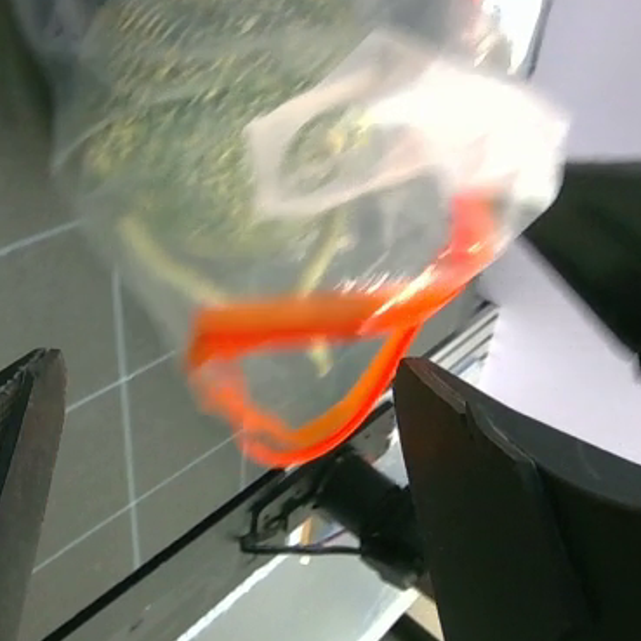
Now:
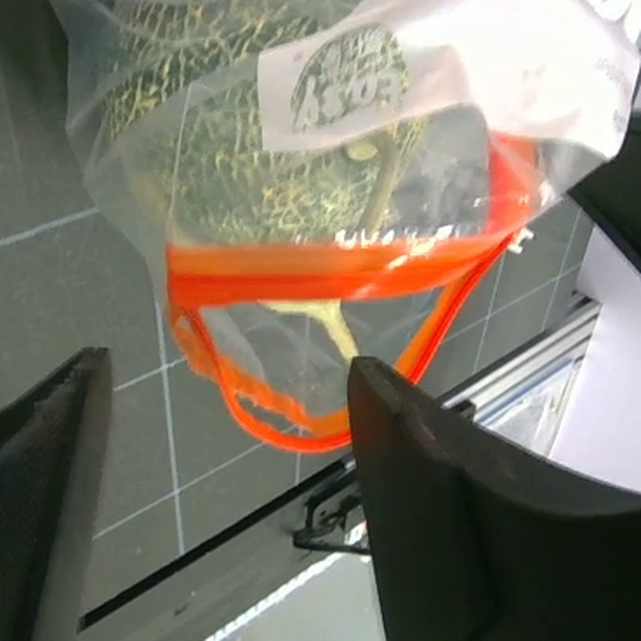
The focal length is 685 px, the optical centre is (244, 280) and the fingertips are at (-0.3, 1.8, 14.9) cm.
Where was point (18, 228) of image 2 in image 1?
out of view
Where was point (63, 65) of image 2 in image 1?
[47, 100]
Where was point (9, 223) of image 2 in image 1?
out of view
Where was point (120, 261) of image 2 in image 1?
[85, 277]
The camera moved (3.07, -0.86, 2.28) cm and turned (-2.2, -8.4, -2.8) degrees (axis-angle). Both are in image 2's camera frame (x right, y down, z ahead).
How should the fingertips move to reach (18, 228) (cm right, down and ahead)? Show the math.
Same point in image 1: out of view, so can't triangulate
Depth by eye ≈ 28.8 cm
Right of the camera = (x − centre x) × depth ÷ focal length = (18 − 244) × 28.8 ÷ 685 = -9.5 cm
Down from the camera = (y − centre y) × depth ÷ focal length = (228 − 280) × 28.8 ÷ 685 = -2.2 cm
From the fingertips = (right, down, depth) − fingertips = (-9.5, -2.2, 28.8) − (-0.3, 1.8, 14.9) = (-9.2, -4.0, 13.9) cm
Would closing now pinch that exact spot? no
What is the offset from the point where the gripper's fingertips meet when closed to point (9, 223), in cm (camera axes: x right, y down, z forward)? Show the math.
Same point in image 1: out of view, so can't triangulate
Depth by eye ≈ 28.4 cm
Right of the camera = (x − centre x) × depth ÷ focal length = (9 − 244) × 28.4 ÷ 685 = -9.7 cm
Down from the camera = (y − centre y) × depth ÷ focal length = (223 − 280) × 28.4 ÷ 685 = -2.4 cm
From the fingertips = (right, down, depth) − fingertips = (-9.7, -2.4, 28.4) − (-0.3, 1.8, 14.9) = (-9.4, -4.2, 13.5) cm
Would closing now pinch that exact spot? no
